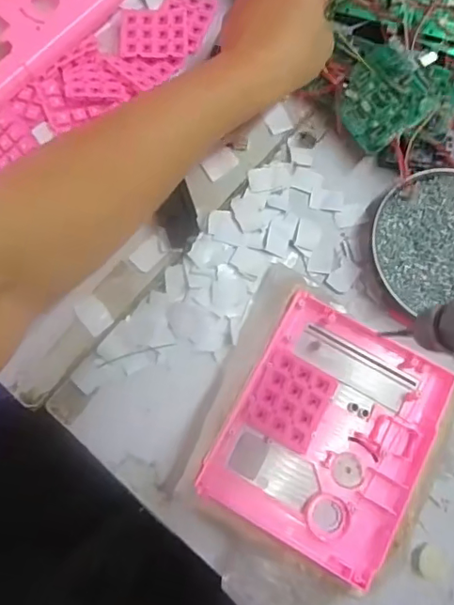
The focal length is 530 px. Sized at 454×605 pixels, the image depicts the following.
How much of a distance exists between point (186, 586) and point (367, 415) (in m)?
0.194

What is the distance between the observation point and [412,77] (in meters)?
0.433

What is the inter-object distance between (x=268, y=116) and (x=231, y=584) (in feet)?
1.211

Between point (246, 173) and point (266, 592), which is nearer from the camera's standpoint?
point (266, 592)

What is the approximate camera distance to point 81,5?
0.437m

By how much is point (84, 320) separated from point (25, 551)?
0.170 metres

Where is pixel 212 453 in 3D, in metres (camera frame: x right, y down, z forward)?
(-0.011, 0.105, 0.388)

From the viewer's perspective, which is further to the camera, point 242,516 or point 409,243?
point 409,243

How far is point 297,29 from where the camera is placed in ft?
1.141

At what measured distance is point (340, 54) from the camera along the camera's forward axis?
1.466ft

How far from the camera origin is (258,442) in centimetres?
39.8

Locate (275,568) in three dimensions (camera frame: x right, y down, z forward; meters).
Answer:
(0.033, 0.183, 0.389)

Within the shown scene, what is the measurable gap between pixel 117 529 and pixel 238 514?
0.354ft

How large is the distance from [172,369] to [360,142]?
24.7 centimetres

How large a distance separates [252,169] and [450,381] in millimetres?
230

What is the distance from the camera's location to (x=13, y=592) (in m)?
0.385

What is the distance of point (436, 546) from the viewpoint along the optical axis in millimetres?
431

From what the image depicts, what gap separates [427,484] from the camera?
40.1cm

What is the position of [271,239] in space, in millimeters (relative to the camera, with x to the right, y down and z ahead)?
(37, -56, 453)

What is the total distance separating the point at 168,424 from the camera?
43.3cm

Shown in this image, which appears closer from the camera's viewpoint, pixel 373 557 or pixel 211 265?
pixel 373 557
